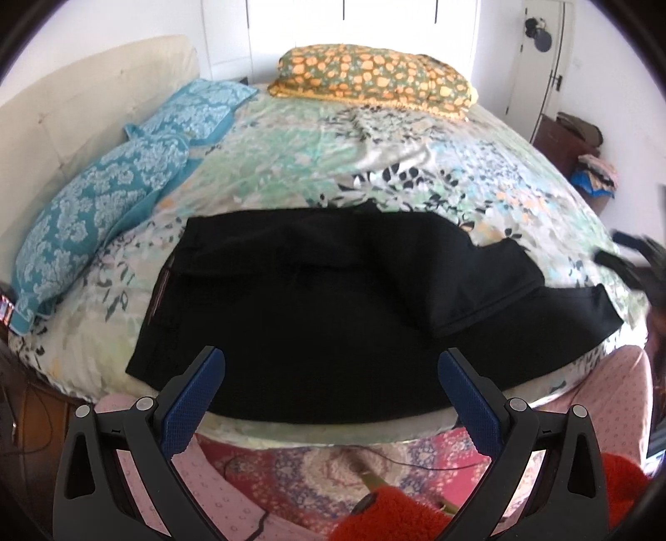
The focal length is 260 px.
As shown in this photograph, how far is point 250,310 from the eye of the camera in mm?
349

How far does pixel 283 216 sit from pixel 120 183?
0.49 metres

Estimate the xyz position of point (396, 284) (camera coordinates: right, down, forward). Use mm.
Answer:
(93, 13, 350)

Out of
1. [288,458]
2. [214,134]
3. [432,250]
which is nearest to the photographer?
[432,250]

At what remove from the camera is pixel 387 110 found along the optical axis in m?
0.94

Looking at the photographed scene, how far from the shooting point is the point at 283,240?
38.9cm

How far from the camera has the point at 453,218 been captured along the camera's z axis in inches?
19.95

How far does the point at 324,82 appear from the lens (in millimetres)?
893

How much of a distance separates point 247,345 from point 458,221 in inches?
18.78

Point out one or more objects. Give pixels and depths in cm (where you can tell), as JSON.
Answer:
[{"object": "red fleecy sleeve", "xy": [391, 516]}, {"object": "floral bedspread", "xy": [316, 167], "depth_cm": 62.6}]

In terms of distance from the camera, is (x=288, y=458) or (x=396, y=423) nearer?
(x=396, y=423)

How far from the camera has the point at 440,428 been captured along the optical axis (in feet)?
0.87

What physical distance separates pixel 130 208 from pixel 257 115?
0.70 metres

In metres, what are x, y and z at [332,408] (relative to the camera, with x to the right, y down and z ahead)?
(0.004, 0.155, 0.272)

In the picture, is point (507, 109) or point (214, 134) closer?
point (214, 134)

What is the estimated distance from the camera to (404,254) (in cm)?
33.3

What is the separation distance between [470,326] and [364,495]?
570mm

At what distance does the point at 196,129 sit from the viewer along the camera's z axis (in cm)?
74.3
